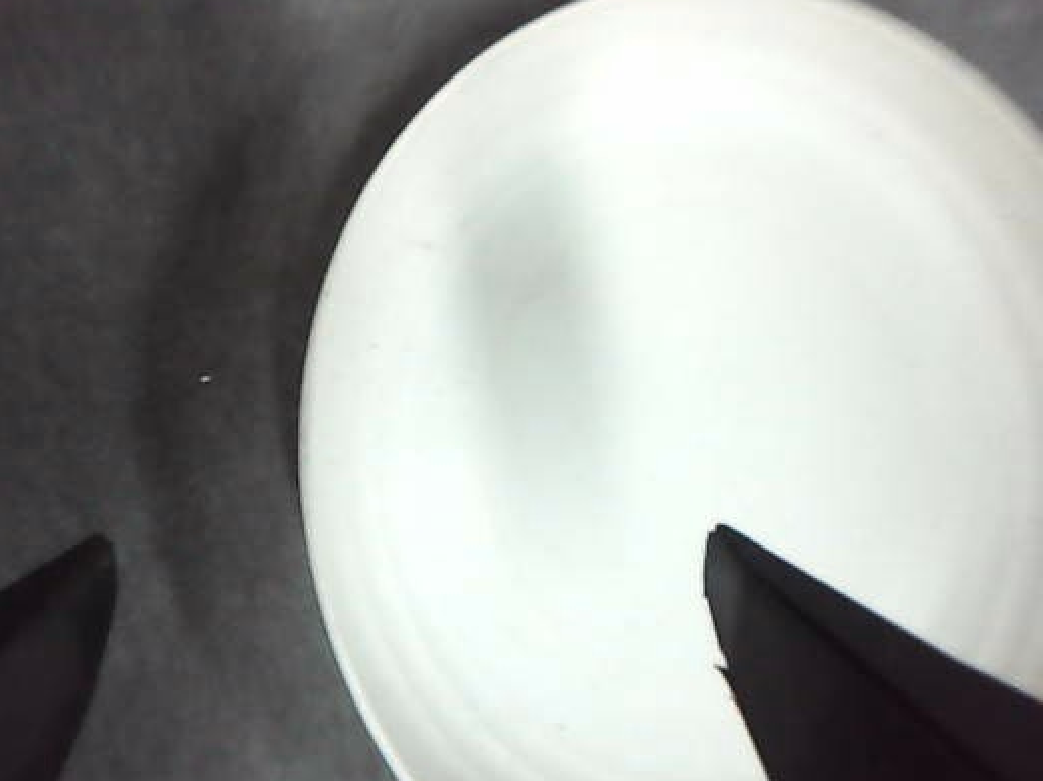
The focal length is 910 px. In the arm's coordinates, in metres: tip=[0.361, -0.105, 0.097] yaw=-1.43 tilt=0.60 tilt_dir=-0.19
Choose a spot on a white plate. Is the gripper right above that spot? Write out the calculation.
White plate: pixel (703, 379)
Going straight down, the gripper lands at: (355, 547)
Gap right in the image ~ 0.086 m
Gap up in the image ~ 0.038 m
Image right, in the arm's axes = (cos(yaw), sin(yaw)) = (cos(-1.43), sin(-1.43)) = (0.140, -0.990)
Image up, in the arm's axes = (-sin(yaw), cos(yaw)) = (0.990, 0.140)
Move = gap right * image right + gap up * image up = 0.086 * (0.140, -0.990) + 0.038 * (0.990, 0.140) = (0.050, -0.080) m
New position = tip + move = (0.361, -0.105) + (0.050, -0.080) = (0.411, -0.185) m
Distance to move = sqrt(0.050**2 + (-0.080)**2) = 0.094 m
Lined up (within 0.02 m)? 0.094 >= 0.02, so no
